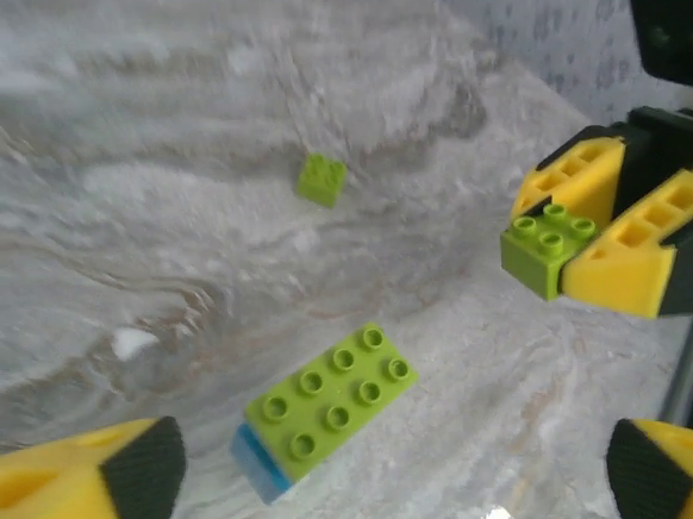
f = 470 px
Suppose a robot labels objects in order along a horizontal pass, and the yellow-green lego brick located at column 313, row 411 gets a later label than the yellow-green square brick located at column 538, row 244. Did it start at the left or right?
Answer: Right
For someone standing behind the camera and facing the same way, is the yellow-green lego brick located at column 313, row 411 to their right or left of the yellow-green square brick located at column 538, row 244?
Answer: Left
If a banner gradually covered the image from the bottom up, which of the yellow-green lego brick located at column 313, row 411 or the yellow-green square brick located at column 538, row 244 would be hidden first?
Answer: The yellow-green lego brick
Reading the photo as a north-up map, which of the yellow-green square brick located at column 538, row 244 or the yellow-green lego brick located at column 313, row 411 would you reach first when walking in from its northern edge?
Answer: The yellow-green square brick
